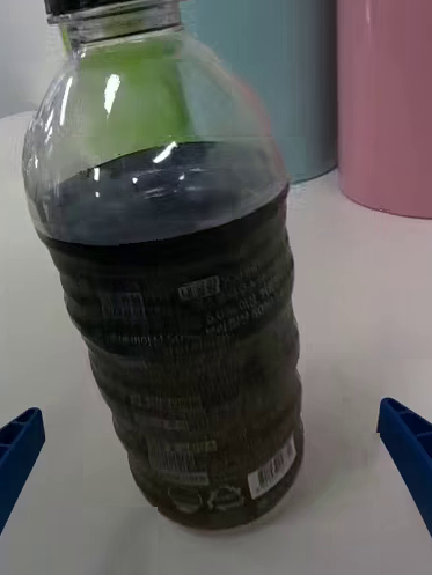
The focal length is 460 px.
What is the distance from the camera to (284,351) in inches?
5.31

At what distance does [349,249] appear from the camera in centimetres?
31.7

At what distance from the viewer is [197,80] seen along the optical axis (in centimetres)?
10.0

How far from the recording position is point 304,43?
0.367 meters

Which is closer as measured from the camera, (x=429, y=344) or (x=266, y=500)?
(x=266, y=500)

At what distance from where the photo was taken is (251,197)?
0.104 metres

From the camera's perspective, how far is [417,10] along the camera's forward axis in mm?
275

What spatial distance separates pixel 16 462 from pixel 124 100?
0.094 m

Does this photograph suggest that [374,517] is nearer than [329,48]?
Yes

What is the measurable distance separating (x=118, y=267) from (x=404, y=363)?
16.9cm

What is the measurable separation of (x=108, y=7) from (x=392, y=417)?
0.125m

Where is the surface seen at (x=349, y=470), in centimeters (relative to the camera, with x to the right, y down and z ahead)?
(5.2, 7.1, 17.7)

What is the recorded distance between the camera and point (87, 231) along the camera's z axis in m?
0.098

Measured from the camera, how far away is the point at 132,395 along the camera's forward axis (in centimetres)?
12.6

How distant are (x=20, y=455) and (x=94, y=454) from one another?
8.2 cm

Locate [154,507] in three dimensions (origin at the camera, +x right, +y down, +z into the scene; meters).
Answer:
(-0.024, 0.084, 0.173)

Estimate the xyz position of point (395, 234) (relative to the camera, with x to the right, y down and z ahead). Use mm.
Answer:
(128, -38, 328)

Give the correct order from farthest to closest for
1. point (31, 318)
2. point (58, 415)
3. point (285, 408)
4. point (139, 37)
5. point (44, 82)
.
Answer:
point (44, 82)
point (31, 318)
point (58, 415)
point (285, 408)
point (139, 37)

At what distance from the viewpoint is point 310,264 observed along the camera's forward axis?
308 mm

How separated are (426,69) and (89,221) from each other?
0.279 m

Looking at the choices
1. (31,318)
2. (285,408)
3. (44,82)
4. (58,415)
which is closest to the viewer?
(285,408)

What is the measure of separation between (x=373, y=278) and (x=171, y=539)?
0.633 feet

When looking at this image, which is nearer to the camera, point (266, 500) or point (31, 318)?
point (266, 500)
